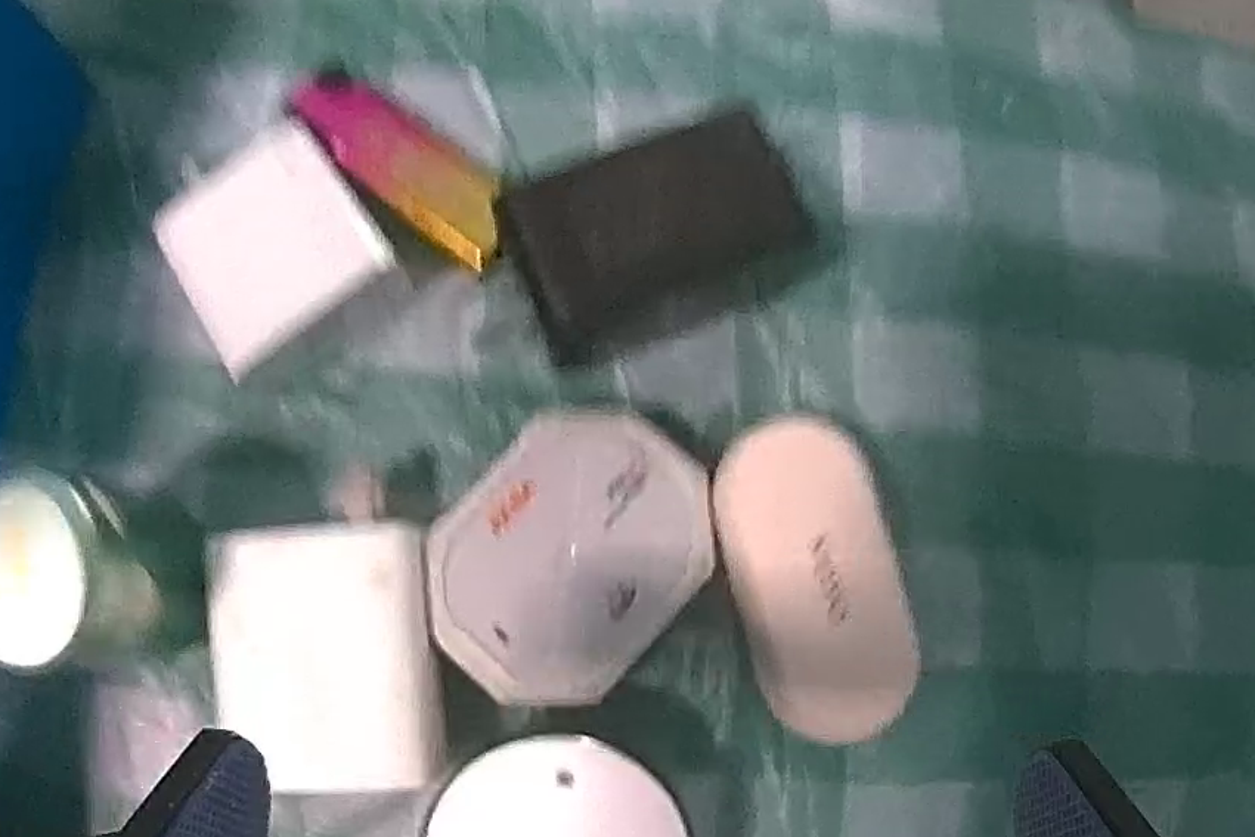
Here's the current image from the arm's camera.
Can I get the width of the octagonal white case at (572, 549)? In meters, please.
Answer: roughly 0.068 meters
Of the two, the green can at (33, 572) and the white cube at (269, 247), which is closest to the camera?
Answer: the green can
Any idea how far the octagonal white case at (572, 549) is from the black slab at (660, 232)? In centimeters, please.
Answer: roughly 7.0 centimeters
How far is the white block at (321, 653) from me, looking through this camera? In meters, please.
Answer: roughly 0.183 meters
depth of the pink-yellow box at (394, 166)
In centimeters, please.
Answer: roughly 21.6 centimeters
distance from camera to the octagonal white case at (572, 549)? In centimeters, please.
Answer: roughly 19.5 centimeters
